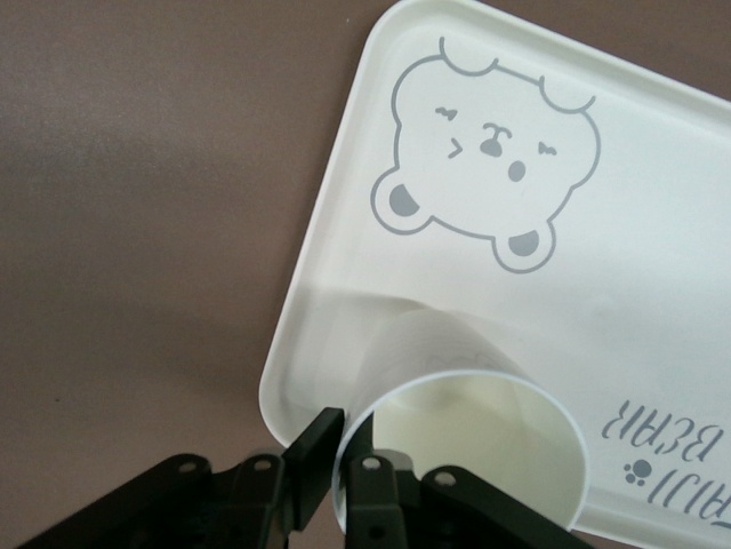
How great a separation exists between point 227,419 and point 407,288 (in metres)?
0.11

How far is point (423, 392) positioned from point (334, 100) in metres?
0.15

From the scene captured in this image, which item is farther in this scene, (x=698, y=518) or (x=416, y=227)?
(x=698, y=518)

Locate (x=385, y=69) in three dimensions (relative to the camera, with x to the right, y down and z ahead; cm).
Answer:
(0.7, -9.5, 19.9)

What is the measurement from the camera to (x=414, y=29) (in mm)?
197

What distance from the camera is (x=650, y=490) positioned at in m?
0.24

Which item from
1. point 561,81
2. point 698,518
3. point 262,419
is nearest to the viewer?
point 561,81

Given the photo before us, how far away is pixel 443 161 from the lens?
208 millimetres

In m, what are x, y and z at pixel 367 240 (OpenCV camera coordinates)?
(-0.001, -0.018, 0.212)

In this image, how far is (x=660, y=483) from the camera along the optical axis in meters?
0.24

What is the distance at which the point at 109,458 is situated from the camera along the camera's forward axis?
0.23 metres

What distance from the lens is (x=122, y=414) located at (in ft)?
0.73

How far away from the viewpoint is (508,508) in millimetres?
99

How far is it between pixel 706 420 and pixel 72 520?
0.941 feet

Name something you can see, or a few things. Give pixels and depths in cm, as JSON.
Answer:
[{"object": "tray", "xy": [640, 320], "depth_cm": 22.7}, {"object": "cup", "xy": [481, 440], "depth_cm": 19.2}]

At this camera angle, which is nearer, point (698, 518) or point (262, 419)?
point (262, 419)

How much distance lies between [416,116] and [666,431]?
0.21 metres

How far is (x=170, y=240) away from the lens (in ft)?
0.69
